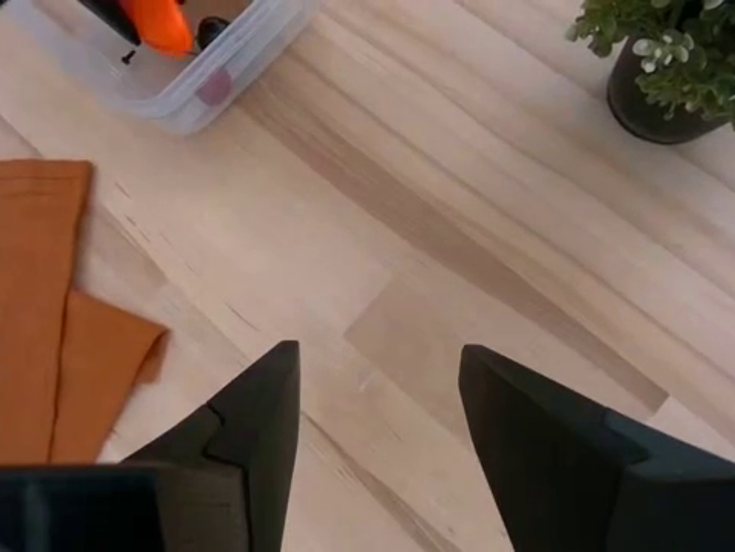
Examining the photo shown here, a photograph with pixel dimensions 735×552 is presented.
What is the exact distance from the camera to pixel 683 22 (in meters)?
0.179

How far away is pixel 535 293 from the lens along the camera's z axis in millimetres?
290

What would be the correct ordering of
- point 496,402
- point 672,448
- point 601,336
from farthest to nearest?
point 601,336, point 496,402, point 672,448

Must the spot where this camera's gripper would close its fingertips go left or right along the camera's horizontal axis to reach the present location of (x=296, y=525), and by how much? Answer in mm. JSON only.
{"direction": "left", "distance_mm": 41}

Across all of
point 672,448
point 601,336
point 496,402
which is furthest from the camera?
point 601,336

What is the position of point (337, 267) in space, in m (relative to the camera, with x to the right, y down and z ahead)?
(-0.018, -0.005, 0.298)

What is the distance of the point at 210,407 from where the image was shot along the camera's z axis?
0.237ft

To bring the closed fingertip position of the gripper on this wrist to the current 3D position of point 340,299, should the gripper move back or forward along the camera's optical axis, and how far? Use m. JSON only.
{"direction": "forward", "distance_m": 0.184}

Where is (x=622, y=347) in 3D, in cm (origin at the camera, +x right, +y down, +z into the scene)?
(13.9, 3.9, 28.2)

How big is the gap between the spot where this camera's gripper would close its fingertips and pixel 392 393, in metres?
0.179

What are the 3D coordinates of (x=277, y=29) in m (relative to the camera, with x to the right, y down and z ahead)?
(-0.054, -0.149, 0.296)

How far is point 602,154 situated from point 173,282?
0.270 metres

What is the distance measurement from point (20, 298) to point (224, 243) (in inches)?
5.37

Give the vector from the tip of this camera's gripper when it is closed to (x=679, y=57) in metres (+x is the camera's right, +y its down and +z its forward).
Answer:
(0.102, -0.092, 0.064)

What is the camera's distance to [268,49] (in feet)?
1.016

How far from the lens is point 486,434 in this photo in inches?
3.81

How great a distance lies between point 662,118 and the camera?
10.92 inches

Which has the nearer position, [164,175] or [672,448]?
[672,448]

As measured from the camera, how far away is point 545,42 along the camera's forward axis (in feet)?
1.053

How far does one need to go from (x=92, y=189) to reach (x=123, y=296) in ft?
0.255

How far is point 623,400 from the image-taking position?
27.6 cm

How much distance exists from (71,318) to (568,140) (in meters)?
0.322

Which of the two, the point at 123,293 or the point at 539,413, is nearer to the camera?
the point at 539,413

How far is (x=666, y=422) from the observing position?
0.273 m

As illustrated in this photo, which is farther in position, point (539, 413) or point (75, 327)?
point (75, 327)

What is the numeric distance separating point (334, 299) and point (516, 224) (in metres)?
0.115

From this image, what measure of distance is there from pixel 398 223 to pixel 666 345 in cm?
16.1
